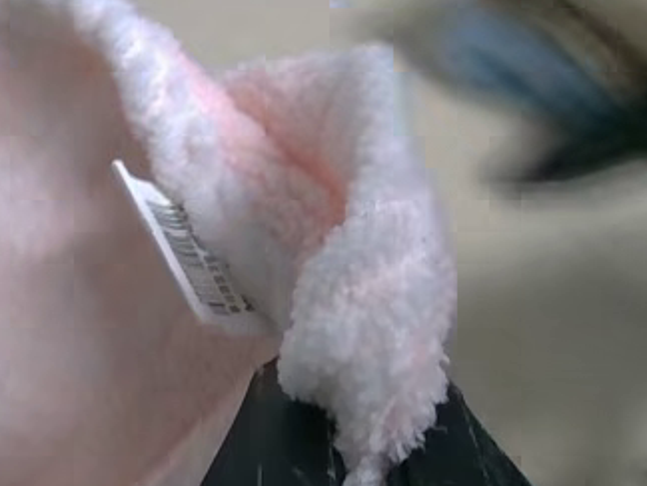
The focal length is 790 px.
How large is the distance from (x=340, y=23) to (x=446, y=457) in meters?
0.400

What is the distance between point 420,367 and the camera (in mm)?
71

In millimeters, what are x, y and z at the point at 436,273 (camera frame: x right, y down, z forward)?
(11, 3, 80)

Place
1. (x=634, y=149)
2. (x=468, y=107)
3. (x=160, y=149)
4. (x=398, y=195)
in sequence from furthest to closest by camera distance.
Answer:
(x=468, y=107) > (x=634, y=149) > (x=160, y=149) > (x=398, y=195)

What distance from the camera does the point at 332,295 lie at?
2.94 inches

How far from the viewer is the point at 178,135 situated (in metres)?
0.114

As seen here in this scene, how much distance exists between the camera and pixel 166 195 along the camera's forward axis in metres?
0.113

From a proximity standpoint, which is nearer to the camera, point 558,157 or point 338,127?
point 338,127

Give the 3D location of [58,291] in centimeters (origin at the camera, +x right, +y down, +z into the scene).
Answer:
(-4.6, 0.8, 13.4)

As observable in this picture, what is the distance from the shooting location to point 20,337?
0.435ft

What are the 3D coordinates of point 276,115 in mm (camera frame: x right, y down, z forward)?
(-7, -18, 116)

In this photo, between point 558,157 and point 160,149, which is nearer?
point 160,149

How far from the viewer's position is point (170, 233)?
109 millimetres

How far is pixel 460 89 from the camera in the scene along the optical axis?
1.306ft

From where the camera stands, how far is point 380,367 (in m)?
0.069

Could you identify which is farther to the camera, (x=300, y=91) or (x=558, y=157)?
(x=558, y=157)

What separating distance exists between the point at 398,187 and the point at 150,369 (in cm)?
5.7

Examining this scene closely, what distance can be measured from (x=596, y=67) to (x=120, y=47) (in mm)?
295

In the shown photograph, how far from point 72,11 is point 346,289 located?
0.081 m

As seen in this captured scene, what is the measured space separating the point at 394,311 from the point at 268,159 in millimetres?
46

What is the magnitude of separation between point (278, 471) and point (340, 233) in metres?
0.026

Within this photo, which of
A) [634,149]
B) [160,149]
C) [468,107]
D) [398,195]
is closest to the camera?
[398,195]

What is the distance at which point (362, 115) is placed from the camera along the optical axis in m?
0.102
